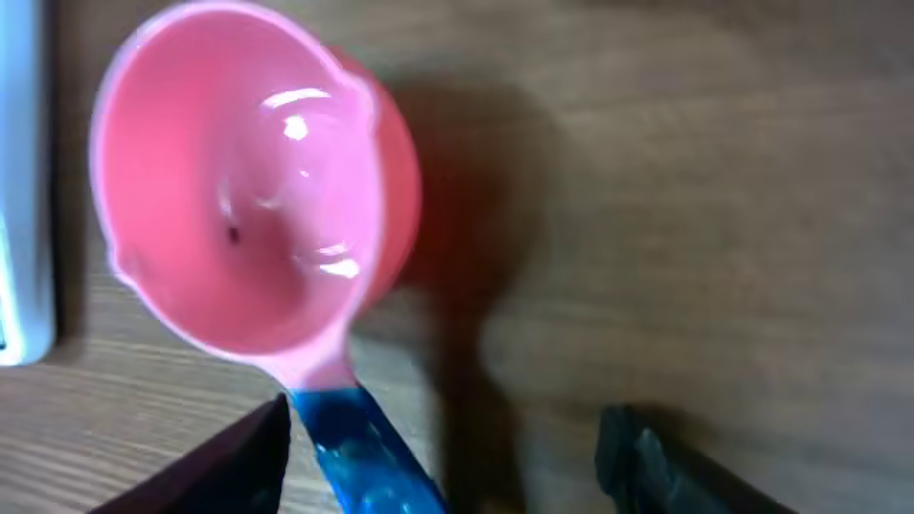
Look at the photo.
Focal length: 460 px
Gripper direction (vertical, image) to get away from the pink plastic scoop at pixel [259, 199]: down.
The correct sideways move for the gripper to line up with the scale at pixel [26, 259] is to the left.
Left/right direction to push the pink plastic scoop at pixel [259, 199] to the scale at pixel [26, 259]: left.
